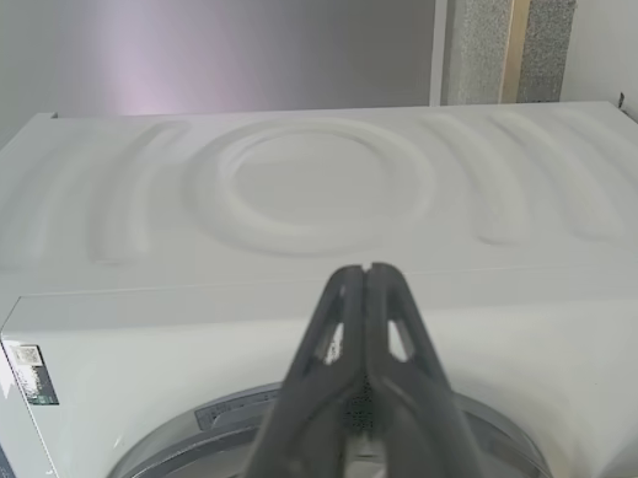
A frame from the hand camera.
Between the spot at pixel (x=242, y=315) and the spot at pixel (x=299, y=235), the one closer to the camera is the spot at pixel (x=242, y=315).
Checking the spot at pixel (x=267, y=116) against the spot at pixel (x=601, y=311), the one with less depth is the spot at pixel (x=601, y=311).
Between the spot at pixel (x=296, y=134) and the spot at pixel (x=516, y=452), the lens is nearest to the spot at pixel (x=516, y=452).
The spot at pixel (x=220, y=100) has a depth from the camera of 129.4 cm.
